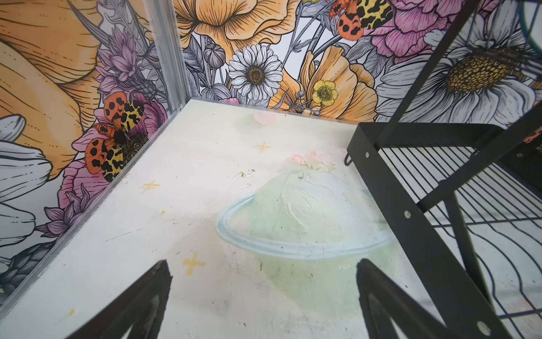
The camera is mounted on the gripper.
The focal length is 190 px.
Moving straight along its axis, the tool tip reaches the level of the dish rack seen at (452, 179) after 8.5 centimetres.
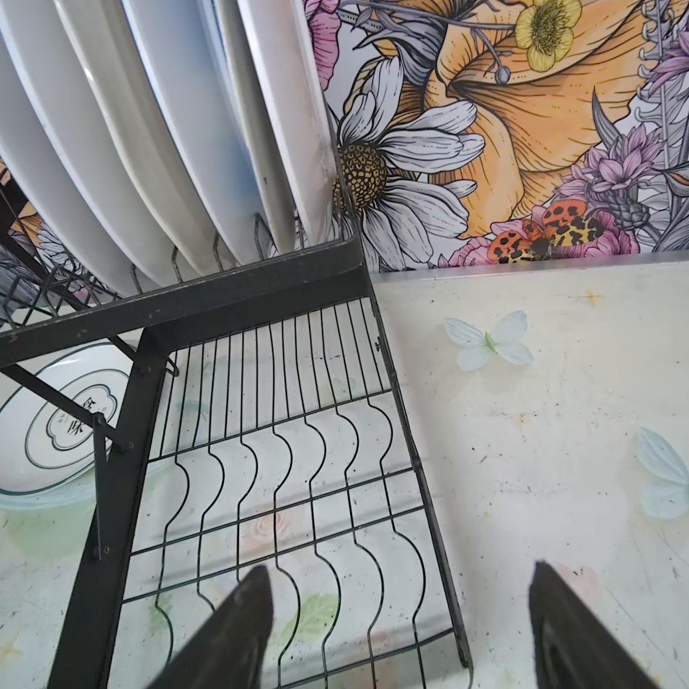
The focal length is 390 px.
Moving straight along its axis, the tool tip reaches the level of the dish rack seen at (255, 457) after 26.5 centimetres.
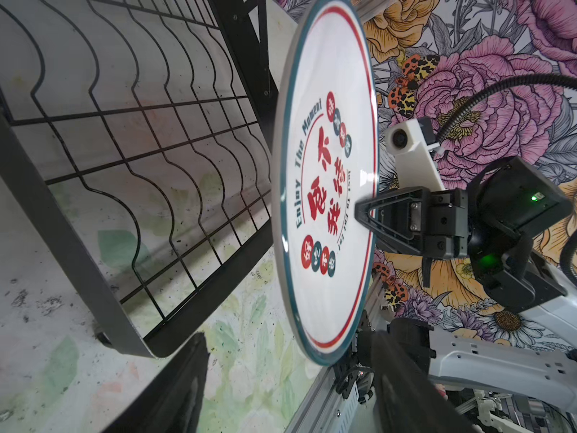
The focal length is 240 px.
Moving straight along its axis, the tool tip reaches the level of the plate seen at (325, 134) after 10.0 centimetres.
